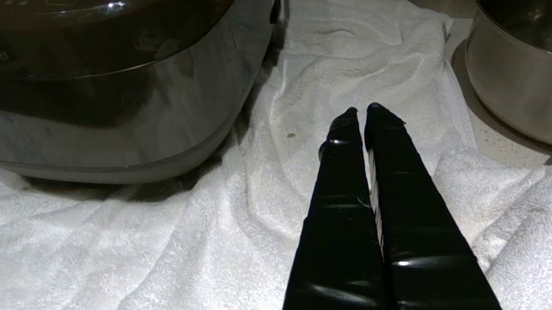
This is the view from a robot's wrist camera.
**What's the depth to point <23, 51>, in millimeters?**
283 mm

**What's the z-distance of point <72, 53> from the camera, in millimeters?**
281 mm

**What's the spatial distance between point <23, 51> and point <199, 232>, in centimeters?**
18.0 cm

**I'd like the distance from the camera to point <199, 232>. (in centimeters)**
36.7 cm

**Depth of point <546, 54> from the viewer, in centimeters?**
33.5 cm

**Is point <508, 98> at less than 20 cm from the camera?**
no

